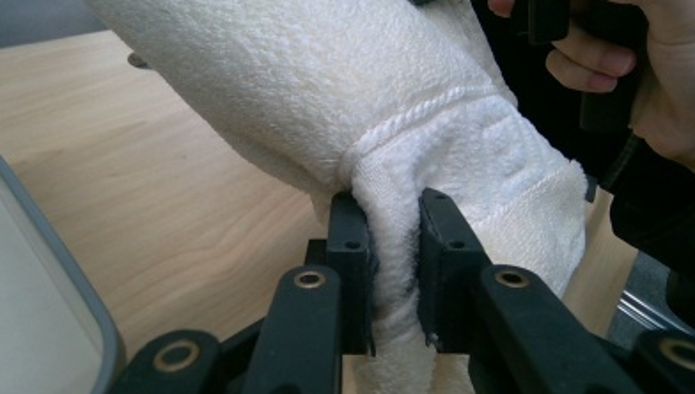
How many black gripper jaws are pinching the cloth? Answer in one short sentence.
Two black gripper jaws are pinching the cloth.
how much farther is the point at x=153, y=162 compared to the point at x=678, y=137
Reply in plain English.
Just about 12.9 cm.
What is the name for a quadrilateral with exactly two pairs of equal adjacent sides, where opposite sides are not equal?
A kite
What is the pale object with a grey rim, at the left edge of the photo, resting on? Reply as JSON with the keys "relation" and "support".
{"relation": "on", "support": "table"}
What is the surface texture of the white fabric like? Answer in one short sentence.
It has a fluffy, looped terry texture.
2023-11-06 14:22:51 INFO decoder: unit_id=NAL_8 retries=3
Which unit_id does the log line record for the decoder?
NAL_8
Camera distance of the point at x=387, y=311? Reply in plain English.
Around 9.1 cm.
What's the straight distance from the towel at x=328, y=82 over to the point at x=153, y=162? Reply in plain English.
Roughly 28.5 cm in a straight line.
